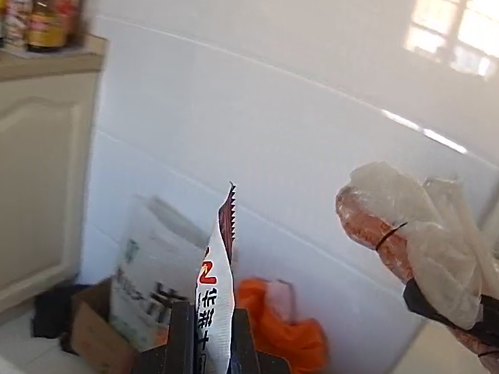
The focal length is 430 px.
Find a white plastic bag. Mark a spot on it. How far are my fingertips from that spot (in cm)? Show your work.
Where the fingertips would meet: at (207, 324), depth ≈ 13.1 cm
White plastic bag: at (162, 246), depth ≈ 90.7 cm
Ahead = object depth - fingertip depth = 90.7 - 13.1 = 77.6 cm
Right of the fingertips ≈ -9.8 cm
Down from the fingertips ≈ 3.7 cm
Straight-line distance = √(ahead² + right² + down²) = √(77.6² + (-9.8)² + 3.7²) = 78.3 cm
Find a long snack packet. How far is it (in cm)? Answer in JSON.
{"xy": [214, 298], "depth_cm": 11.3}
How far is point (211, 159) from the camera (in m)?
0.903
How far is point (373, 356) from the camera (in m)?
0.801
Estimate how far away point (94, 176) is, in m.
1.157
